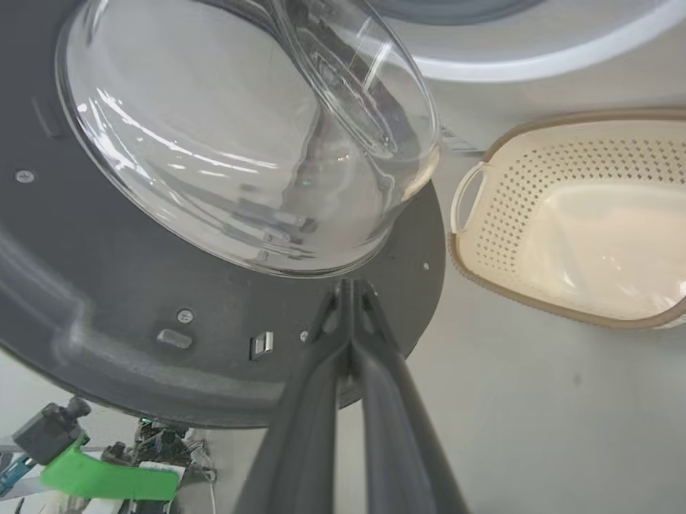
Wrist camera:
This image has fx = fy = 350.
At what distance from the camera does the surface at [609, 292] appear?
around 39.9 centimeters
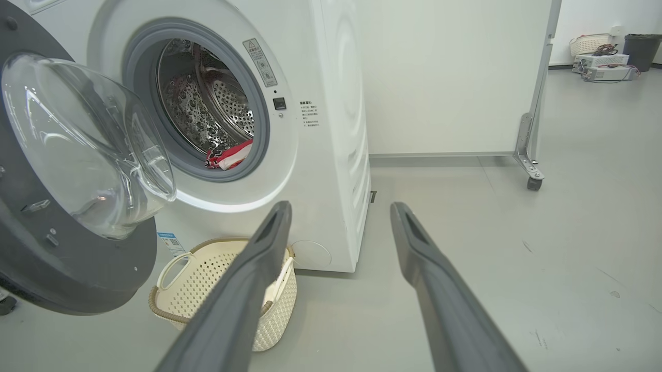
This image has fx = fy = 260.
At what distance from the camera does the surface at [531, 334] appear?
around 36.6 centimeters
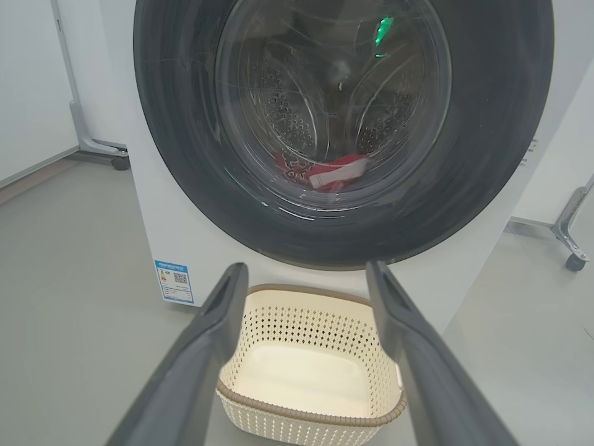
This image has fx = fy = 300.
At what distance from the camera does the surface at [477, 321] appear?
around 61.7 centimeters
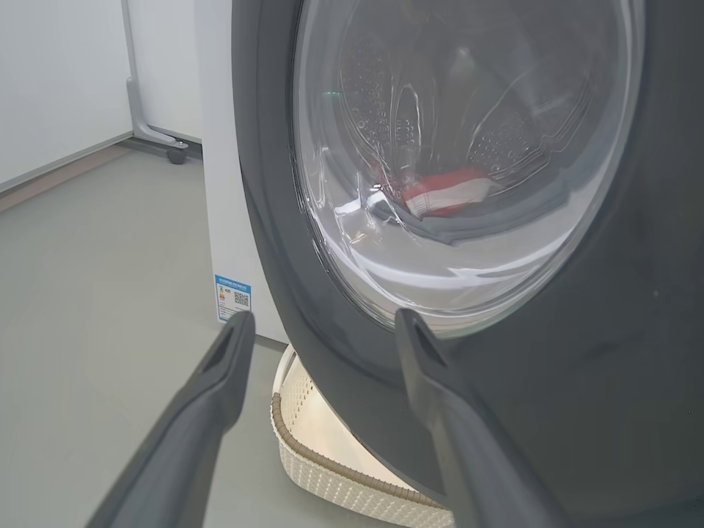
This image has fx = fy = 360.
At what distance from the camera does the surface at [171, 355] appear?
around 50.2 centimeters
